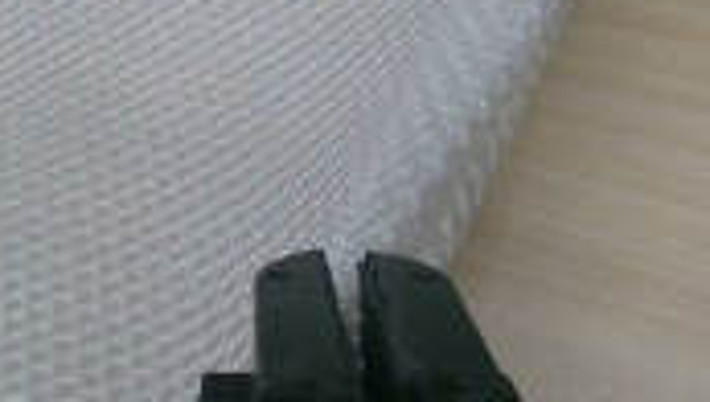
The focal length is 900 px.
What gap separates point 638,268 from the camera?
166 mm

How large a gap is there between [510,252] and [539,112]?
0.106 ft

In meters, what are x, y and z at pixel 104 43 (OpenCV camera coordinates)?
(-0.054, -0.034, 0.190)

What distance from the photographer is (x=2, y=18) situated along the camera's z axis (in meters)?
0.193

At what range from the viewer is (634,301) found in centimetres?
16.2

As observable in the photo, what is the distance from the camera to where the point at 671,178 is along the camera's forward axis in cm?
17.6

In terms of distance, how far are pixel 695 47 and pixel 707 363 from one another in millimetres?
69

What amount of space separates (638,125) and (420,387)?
12.0cm

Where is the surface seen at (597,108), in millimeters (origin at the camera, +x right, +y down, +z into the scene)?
(47, -18, 184)

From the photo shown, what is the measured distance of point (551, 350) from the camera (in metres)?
0.158

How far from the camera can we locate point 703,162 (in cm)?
17.7

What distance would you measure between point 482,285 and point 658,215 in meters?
0.036

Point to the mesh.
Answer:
[18, 125]

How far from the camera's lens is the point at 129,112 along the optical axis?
0.596ft

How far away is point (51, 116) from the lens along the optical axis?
7.14 inches
